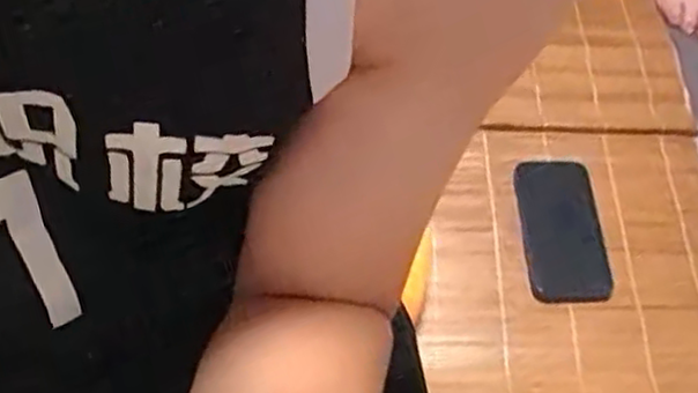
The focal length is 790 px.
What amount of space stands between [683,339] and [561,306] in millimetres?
108

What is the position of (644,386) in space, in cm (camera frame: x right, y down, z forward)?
(25.1, 16.2, 66.9)

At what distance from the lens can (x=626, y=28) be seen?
2.966 ft

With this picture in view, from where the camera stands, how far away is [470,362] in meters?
0.695

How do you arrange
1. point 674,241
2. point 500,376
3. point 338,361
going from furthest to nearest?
point 674,241
point 500,376
point 338,361

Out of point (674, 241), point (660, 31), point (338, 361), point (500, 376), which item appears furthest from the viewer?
point (660, 31)

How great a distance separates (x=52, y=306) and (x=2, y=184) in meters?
0.068

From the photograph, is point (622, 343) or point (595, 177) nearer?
point (622, 343)

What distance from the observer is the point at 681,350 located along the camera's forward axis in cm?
69.1

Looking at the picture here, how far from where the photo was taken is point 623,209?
2.552 ft

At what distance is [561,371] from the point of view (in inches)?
26.90

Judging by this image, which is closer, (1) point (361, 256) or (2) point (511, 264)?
(1) point (361, 256)

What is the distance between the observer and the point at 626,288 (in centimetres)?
72.7

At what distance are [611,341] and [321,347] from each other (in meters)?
0.424

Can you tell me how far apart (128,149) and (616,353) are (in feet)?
1.729

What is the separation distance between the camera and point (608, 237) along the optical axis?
29.84 inches

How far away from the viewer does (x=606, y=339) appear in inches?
27.48

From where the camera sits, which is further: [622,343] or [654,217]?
[654,217]

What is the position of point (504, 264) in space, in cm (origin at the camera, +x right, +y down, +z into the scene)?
(14.7, 6.4, 74.6)

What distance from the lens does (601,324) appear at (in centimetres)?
70.7

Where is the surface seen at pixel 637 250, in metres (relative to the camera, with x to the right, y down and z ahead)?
(0.273, 0.051, 0.746)

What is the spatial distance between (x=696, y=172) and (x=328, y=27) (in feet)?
2.127
